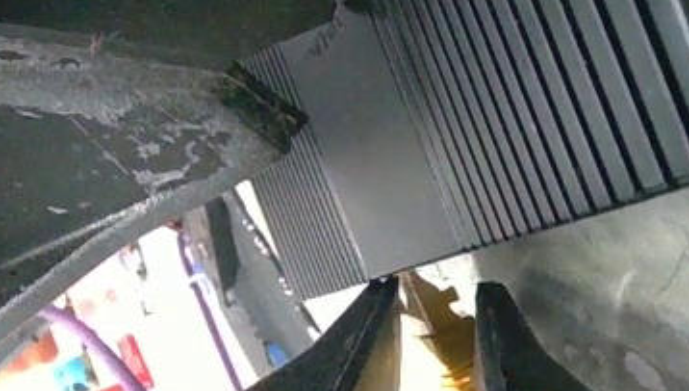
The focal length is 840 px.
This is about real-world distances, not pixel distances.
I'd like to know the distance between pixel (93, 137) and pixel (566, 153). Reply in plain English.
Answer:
The estimated distance from pixel (566, 153) to pixel (93, 137) is 5.0 centimeters.
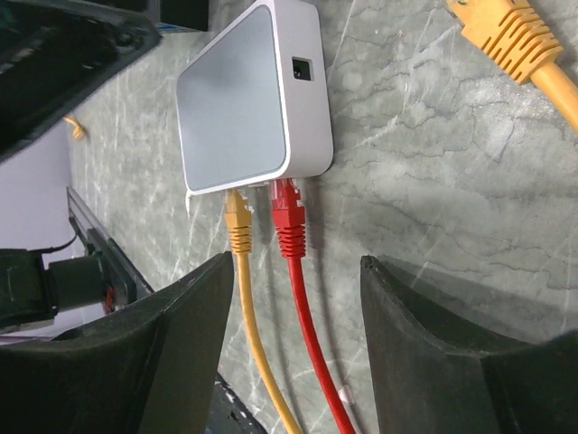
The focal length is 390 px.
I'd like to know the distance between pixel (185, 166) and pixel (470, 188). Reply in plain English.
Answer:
The estimated distance from pixel (470, 188) to pixel (185, 166) is 16.2 centimeters.
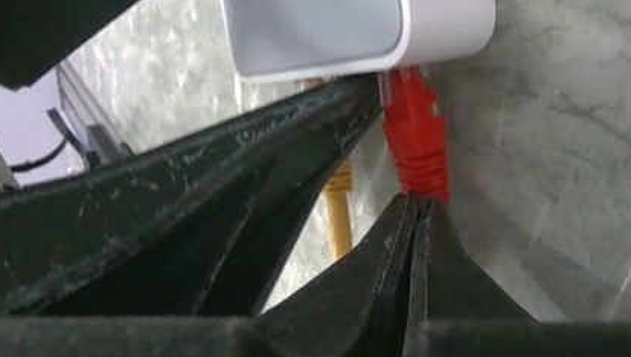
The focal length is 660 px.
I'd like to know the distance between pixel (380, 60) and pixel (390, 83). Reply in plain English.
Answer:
The estimated distance from pixel (390, 83) to pixel (380, 60) is 1.5 centimeters.
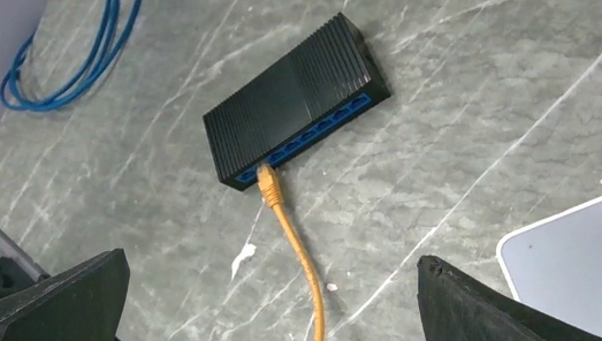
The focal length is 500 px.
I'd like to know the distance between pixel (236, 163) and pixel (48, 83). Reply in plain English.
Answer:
The estimated distance from pixel (48, 83) to pixel (236, 163) is 39.0 centimeters.
